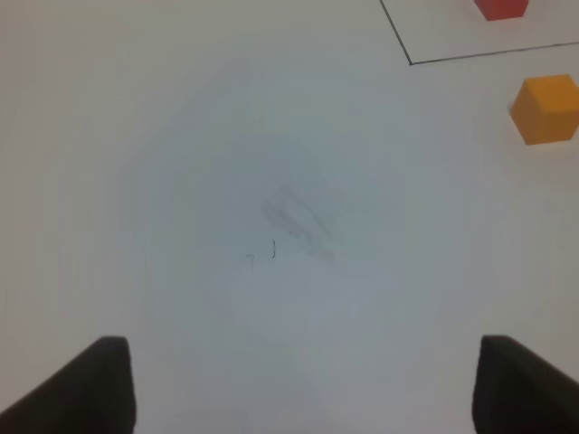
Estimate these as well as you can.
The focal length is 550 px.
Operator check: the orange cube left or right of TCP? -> right
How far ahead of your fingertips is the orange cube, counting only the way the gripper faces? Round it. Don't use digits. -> thirteen inches
